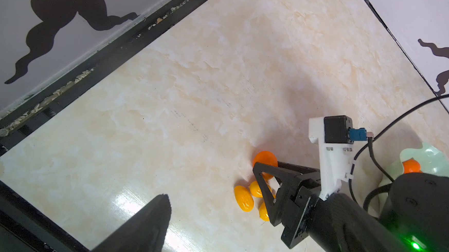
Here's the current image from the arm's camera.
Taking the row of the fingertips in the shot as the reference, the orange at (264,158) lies above it.
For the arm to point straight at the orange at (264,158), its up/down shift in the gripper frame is 106 mm down.
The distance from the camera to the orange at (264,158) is 276 mm.
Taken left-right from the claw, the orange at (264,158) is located 26 mm right.
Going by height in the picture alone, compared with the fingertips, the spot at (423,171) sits higher.
